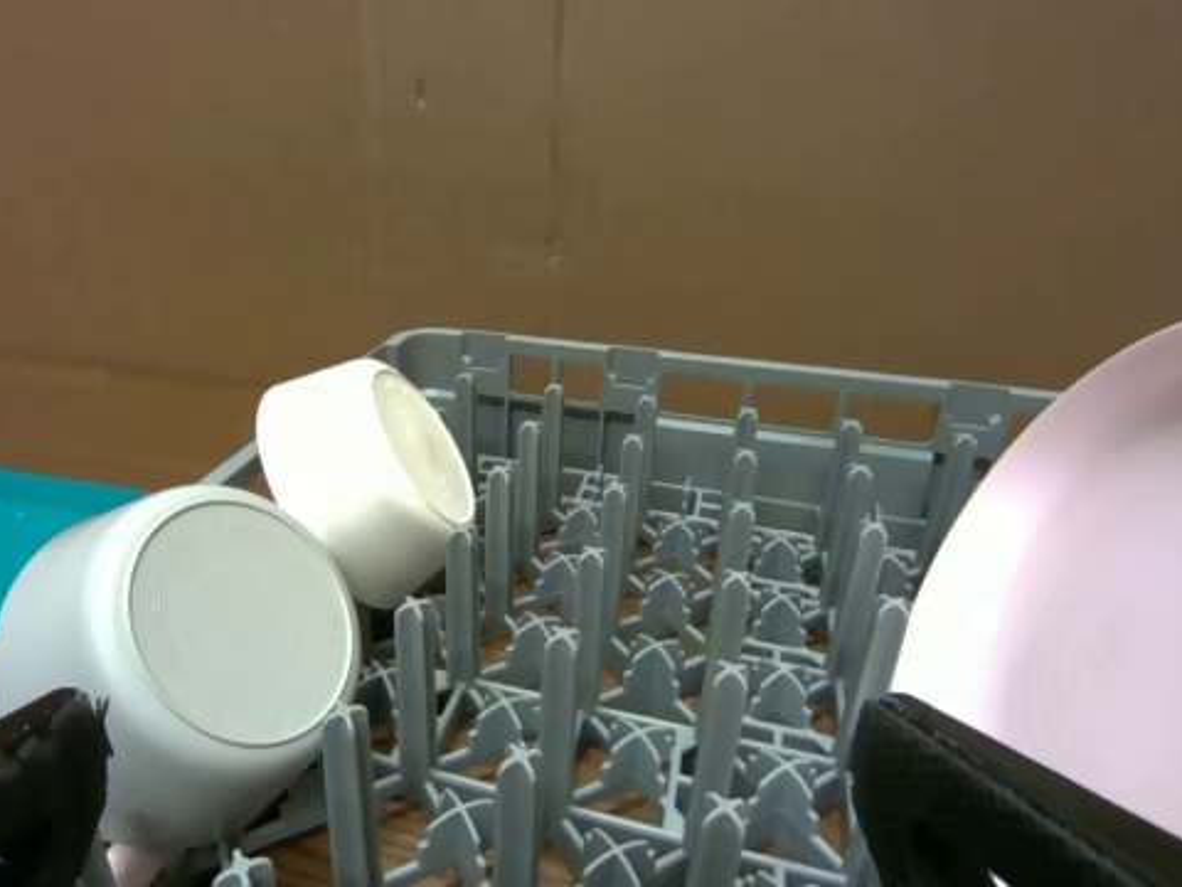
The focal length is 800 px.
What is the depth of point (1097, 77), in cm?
46.5
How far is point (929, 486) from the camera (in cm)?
45.5
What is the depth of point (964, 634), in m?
0.285
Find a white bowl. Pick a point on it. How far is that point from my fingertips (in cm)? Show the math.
Where the fingertips would meet: pixel (476, 732), depth: about 9.5 cm
White bowl: pixel (176, 614), depth: about 23.8 cm
Ahead = object depth - fingertip depth = 23.8 - 9.5 = 14.3 cm
Right of the fingertips: about -9.0 cm
Down from the fingertips: about 1.8 cm
Distance = sqrt(ahead^2 + right^2 + down^2) = sqrt(14.3^2 + (-9.0)^2 + 1.8^2) = 17.0 cm
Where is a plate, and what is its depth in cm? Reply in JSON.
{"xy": [1089, 636], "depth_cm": 24.6}
